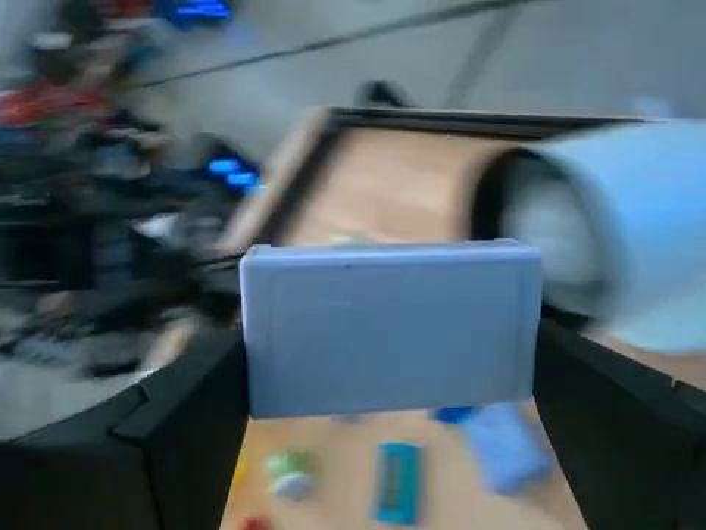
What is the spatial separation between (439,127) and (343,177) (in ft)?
0.573

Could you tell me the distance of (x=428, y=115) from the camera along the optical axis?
615 millimetres

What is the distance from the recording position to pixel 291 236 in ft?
2.446

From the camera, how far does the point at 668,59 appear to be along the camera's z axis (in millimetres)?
1429

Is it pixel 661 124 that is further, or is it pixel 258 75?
pixel 258 75

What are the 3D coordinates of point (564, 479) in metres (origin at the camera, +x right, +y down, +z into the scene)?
(0.146, 0.148, 0.330)

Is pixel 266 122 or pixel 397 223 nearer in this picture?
pixel 397 223

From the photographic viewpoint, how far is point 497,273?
9.8 centimetres

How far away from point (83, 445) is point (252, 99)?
4.253 m

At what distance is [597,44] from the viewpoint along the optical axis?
165.0 centimetres

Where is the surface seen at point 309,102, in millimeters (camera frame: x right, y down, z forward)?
(-285, -1066, 3122)

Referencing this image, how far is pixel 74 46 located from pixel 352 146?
5127 millimetres

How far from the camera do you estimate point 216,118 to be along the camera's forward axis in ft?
14.628

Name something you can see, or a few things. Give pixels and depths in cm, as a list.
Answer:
- lavender block [389, 327]: 9.8 cm

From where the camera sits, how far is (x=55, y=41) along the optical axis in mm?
4376

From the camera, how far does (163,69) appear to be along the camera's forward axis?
5.217m

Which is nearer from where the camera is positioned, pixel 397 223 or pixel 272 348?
pixel 272 348

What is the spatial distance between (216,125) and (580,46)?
3.400 metres
